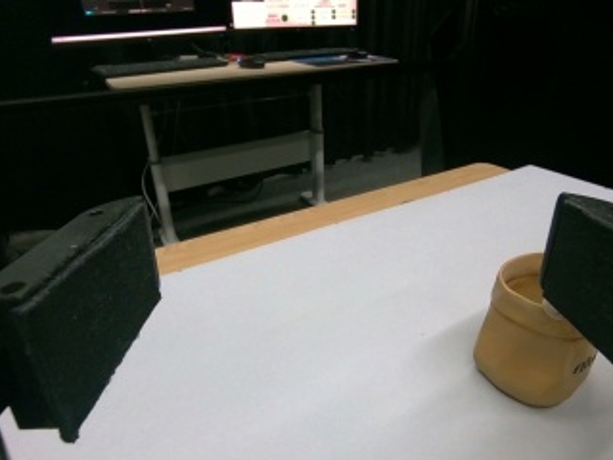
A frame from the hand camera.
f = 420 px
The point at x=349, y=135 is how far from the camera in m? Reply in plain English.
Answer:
The depth of the point at x=349, y=135 is 2.6 m.
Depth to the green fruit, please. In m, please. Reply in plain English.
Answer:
No green fruit in view, so I can't say.
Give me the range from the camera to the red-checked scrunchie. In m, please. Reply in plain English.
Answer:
I can't tell, because I don't see any red-checked scrunchie.
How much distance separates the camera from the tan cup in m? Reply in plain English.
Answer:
The tan cup appears at a camera distance of 0.3 m.
